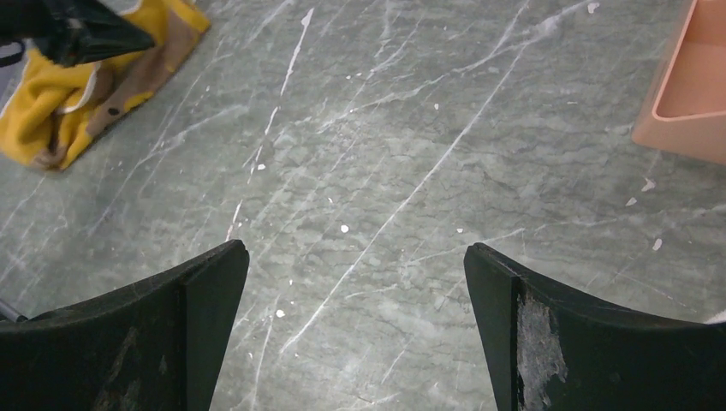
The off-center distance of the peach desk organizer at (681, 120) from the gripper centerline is 186 mm to the right.
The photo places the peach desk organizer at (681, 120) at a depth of 212 mm.
